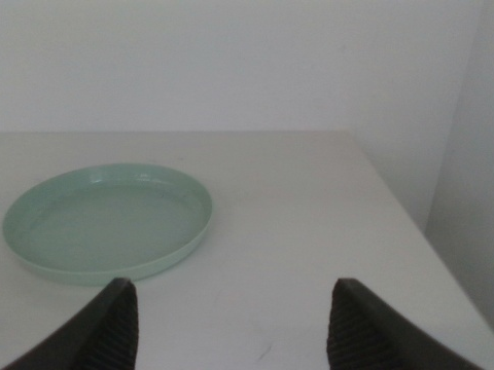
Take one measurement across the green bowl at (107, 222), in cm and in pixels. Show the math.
True size ≈ 18.4 cm
Edge pixels: (6, 241), (211, 207)
Size in the image = √((211 - 6)² + (241 - 207)²) = 208 px
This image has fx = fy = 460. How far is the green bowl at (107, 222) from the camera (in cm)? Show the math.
Depth = focal length × true size / size in the image = 460 × 18.4 / 208 = 40.7 cm
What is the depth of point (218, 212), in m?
0.46
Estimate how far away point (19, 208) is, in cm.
44.3
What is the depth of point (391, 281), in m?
0.37
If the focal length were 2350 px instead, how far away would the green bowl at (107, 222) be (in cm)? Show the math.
Depth = focal length × true size / size in the image = 2350 × 18.4 / 208 = 207.9 cm
